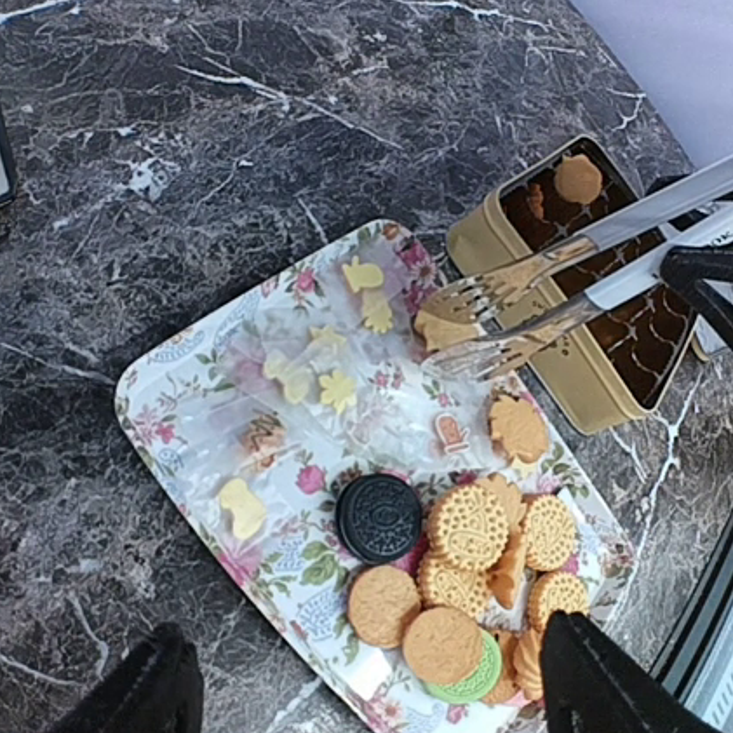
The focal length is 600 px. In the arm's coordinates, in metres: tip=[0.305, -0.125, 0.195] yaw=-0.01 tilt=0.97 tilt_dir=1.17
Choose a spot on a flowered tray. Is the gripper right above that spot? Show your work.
Flowered tray: at (190, 399)
Spot straight below the gripper: (171, 614)
Offset right in the image ≈ 0.001 m
Offset up in the image ≈ 0.102 m
Image right, in the arm's axes = (cos(yaw), sin(yaw)) = (cos(-0.01), sin(-0.01)) = (1.000, -0.010)
Image up, in the arm's axes = (-sin(yaw), cos(yaw)) = (0.010, 1.000)
Move = offset right × image right + offset up × image up = 0.001 × (1.000, -0.010) + 0.102 × (0.010, 1.000) = (0.002, 0.102) m
New position = tip + move = (0.305, -0.125) + (0.002, 0.102) = (0.307, -0.023) m
Distance to move = √(0.002² + 0.102²) = 0.102 m
Lined up (within 0.02 m)? 0.102 ≥ 0.02, so no
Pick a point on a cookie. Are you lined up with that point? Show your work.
Cookie: at (383, 601)
Spot straight below the gripper: (171, 614)
Offset right in the image ≈ 0.103 m
Offset up in the image ≈ 0.010 m
Image right, in the arm's axes = (cos(yaw), sin(yaw)) = (cos(-0.01), sin(-0.01)) = (1.000, -0.010)
Image up, in the arm's axes = (-sin(yaw), cos(yaw)) = (0.010, 1.000)
Move = offset right × image right + offset up × image up = 0.103 × (1.000, -0.010) + 0.010 × (0.010, 1.000) = (0.103, 0.009) m
New position = tip + move = (0.305, -0.125) + (0.103, 0.009) = (0.408, -0.116) m
Distance to move = √(0.103² + 0.009²) = 0.103 m
Lined up (within 0.02 m)? 0.103 ≥ 0.02, so no
